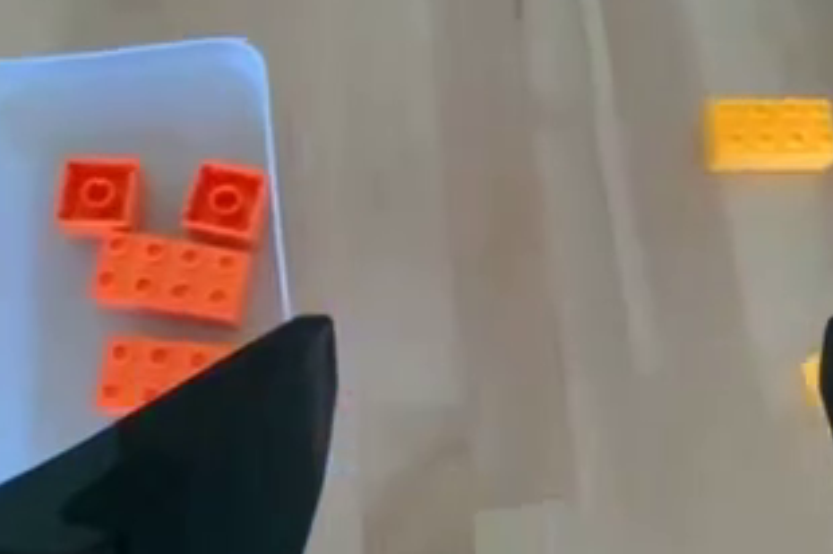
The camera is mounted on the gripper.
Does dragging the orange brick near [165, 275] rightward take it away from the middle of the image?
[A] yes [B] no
B
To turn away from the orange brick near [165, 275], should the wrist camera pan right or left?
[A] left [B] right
B
